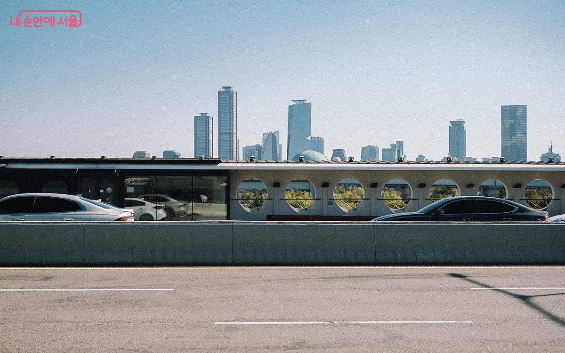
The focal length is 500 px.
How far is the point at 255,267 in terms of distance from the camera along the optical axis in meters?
11.9

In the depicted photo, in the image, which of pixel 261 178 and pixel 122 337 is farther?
pixel 261 178

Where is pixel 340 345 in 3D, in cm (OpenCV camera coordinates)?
(68, 199, 591)

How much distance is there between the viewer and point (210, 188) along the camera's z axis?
2253 centimetres

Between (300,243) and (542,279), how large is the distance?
17.4 feet

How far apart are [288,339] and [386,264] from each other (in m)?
6.59

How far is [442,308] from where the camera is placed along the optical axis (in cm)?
778

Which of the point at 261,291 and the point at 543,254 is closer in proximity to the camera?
the point at 261,291

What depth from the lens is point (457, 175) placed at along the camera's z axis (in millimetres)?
24172

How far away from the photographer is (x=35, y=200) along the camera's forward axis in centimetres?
1493

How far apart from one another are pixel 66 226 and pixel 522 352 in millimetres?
10351

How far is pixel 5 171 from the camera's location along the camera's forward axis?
2158 centimetres

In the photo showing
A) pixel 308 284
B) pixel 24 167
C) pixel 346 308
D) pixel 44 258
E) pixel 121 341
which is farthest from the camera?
pixel 24 167

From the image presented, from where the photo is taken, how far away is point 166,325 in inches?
266

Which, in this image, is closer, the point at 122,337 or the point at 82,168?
the point at 122,337

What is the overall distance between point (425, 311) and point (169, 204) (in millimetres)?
16365

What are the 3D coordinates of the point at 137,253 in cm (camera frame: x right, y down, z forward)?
(-348, 186, 1209)

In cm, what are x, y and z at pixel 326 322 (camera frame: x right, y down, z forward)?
(61, 202, 697)

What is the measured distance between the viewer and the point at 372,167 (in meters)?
22.4

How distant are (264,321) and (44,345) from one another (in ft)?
9.12

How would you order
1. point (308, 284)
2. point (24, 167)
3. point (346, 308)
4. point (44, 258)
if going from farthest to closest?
point (24, 167), point (44, 258), point (308, 284), point (346, 308)

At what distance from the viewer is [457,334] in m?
6.35

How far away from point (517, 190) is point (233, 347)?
72.8 ft
